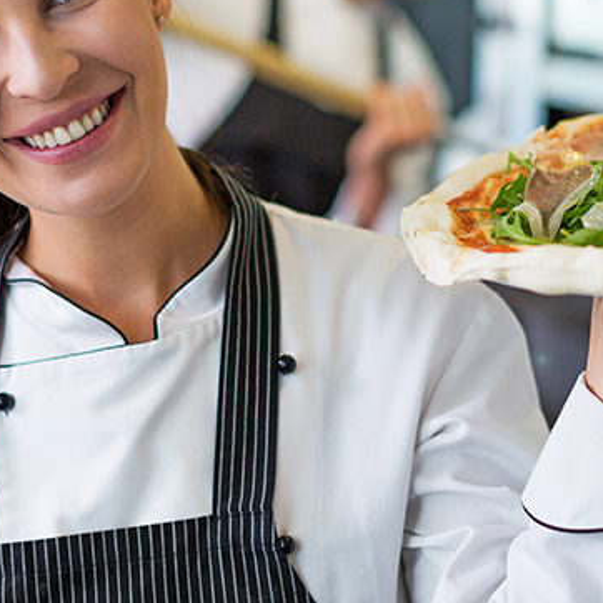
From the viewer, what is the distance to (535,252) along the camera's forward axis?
0.80 meters

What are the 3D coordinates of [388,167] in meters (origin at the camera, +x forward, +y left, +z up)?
(2.60, -0.21, 0.32)

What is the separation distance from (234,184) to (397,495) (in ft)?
1.35

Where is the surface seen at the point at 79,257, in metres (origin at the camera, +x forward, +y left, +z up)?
(1.19, 0.24, 0.05)

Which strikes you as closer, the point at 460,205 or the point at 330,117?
the point at 460,205

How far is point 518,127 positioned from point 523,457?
1.72m

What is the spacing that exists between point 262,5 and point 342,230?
138 centimetres

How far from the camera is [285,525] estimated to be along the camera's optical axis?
3.55ft

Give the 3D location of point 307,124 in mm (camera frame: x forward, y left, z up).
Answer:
(2528, -13, 411)

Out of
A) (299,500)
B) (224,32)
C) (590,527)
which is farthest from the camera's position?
(224,32)

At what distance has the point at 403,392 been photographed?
1104mm

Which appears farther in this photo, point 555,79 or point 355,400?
point 555,79

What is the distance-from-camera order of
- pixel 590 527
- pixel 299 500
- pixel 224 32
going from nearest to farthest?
pixel 590 527, pixel 299 500, pixel 224 32

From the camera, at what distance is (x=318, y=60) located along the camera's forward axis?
253 cm

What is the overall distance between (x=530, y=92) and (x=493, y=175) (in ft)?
5.66

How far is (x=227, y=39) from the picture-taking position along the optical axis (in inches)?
96.8

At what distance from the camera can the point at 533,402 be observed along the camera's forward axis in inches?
45.9

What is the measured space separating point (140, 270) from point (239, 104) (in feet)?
4.43

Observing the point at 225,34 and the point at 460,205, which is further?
the point at 225,34

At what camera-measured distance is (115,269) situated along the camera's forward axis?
1.19m

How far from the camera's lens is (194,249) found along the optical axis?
3.99 ft

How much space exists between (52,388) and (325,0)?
161 centimetres

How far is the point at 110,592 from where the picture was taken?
3.56 feet
